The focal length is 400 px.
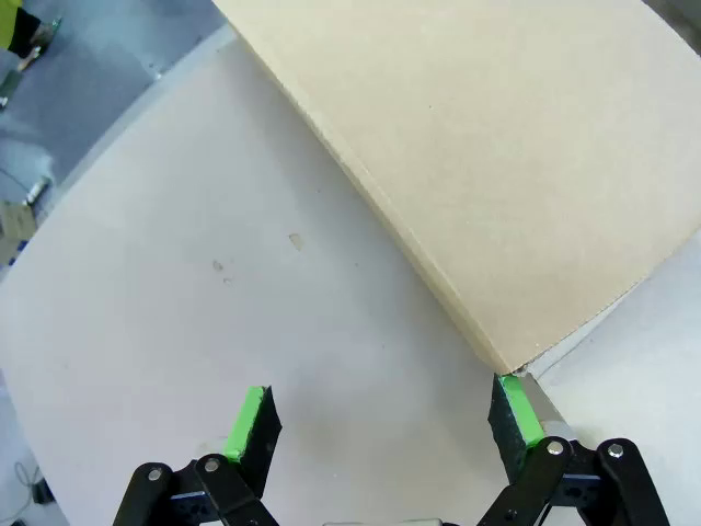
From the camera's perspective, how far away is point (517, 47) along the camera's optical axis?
113 mm

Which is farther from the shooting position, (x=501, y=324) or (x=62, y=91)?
(x=62, y=91)

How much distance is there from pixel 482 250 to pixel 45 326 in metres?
0.39

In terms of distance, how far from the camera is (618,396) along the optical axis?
0.379 ft

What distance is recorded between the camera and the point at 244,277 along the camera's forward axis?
0.865ft

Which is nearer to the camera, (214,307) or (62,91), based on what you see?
(214,307)

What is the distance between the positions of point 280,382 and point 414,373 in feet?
0.28

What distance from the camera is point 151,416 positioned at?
0.27 metres

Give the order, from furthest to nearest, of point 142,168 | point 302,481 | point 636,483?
point 142,168
point 302,481
point 636,483

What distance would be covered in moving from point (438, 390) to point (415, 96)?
17.1 cm

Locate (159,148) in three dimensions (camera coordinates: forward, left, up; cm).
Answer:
(29.5, 15.9, 10.1)

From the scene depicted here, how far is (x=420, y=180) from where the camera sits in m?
0.14

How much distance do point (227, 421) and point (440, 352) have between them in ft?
0.50

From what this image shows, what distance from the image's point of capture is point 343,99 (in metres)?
0.15

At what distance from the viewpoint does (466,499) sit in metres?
0.22

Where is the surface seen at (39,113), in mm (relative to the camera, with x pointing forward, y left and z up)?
(1482, 1601, 803)

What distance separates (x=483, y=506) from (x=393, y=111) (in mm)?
236

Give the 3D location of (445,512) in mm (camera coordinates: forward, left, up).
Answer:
(219, -61, -158)

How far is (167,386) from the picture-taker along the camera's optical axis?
266 mm

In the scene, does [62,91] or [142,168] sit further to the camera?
[62,91]

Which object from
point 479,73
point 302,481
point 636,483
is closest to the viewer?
point 636,483

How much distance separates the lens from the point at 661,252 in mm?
97

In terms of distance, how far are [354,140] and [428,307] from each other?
12.6cm
